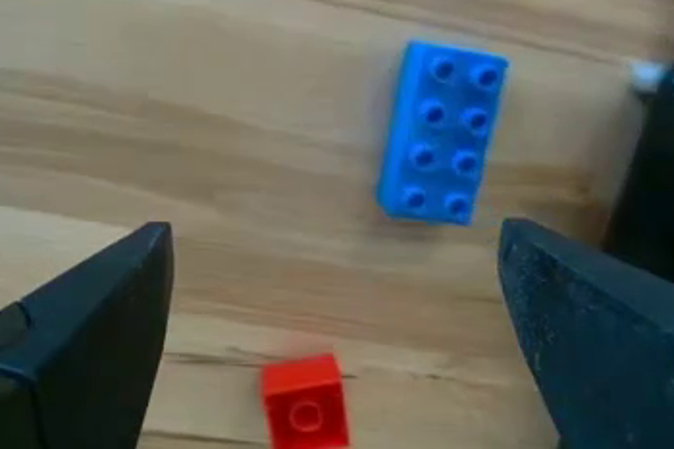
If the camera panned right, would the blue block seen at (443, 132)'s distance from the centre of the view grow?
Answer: No
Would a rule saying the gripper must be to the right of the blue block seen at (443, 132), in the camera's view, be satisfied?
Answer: No
